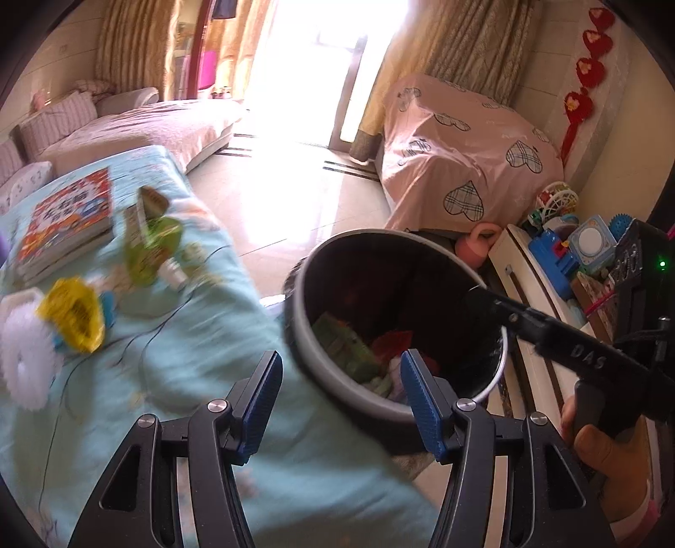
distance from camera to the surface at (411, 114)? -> Approximately 119.1 centimetres.
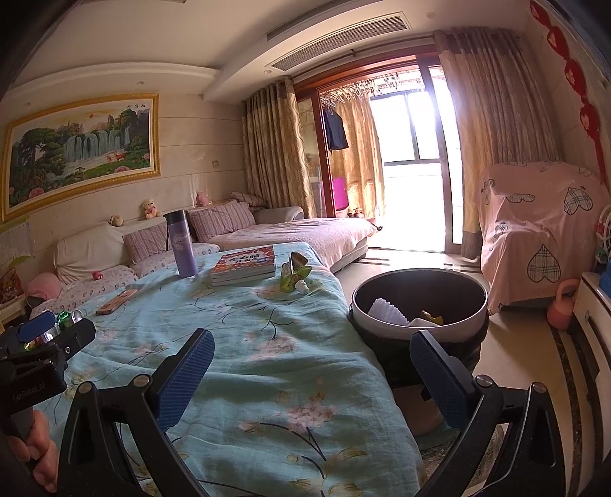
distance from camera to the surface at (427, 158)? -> Approximately 261.2 centimetres.
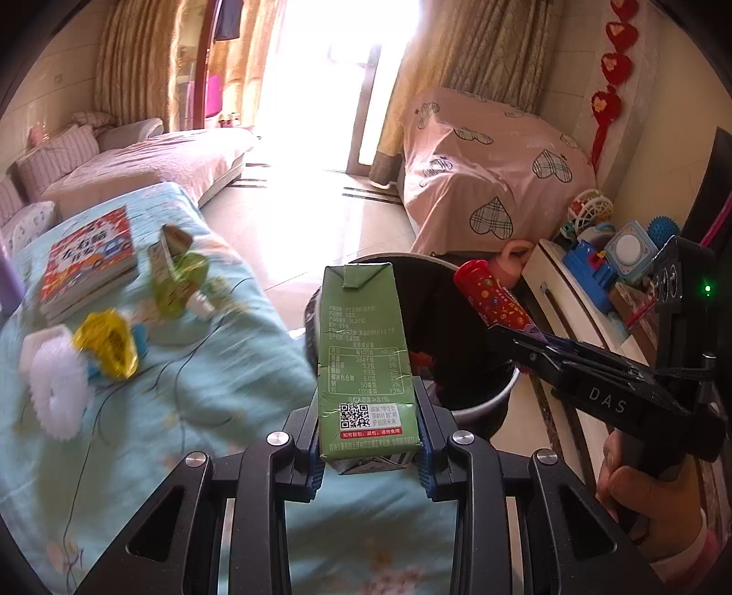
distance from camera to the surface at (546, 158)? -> Approximately 99.1 centimetres.
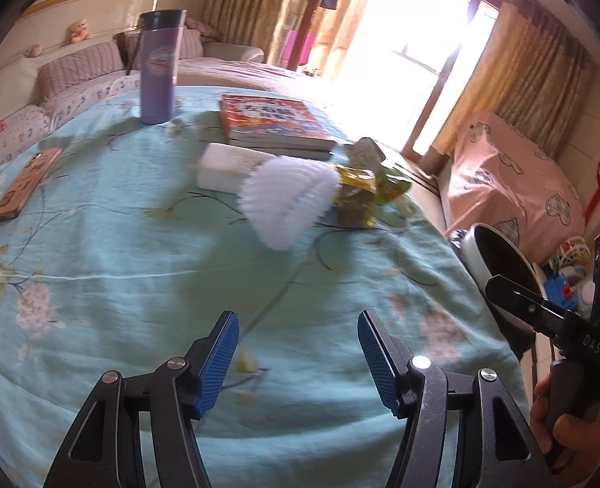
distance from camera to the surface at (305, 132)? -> Approximately 34.4 centimetres.
